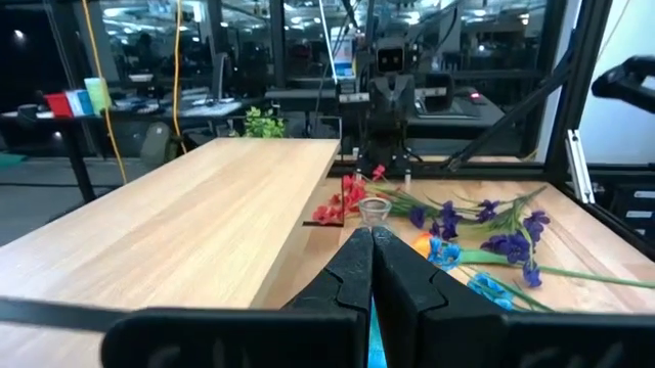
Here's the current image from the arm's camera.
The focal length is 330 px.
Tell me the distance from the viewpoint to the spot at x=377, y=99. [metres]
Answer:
0.522m
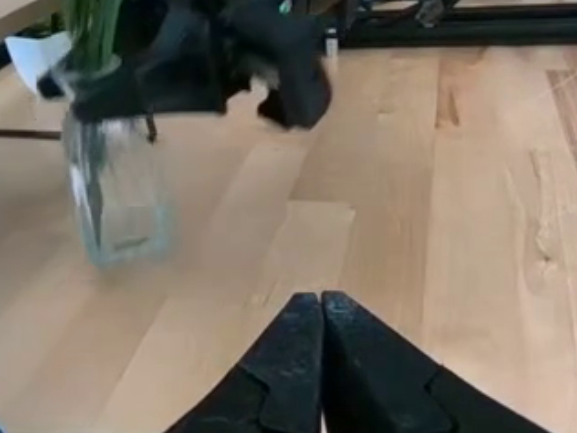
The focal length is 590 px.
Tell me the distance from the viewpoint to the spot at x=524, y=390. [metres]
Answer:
0.269m
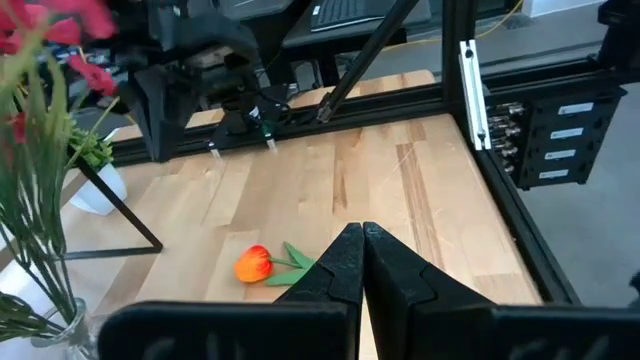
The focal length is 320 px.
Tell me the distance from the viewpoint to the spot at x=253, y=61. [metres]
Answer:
0.291m
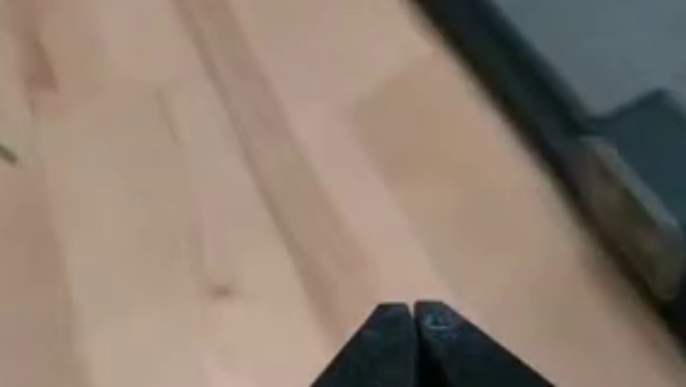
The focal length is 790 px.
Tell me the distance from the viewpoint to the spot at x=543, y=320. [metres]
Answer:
0.264m
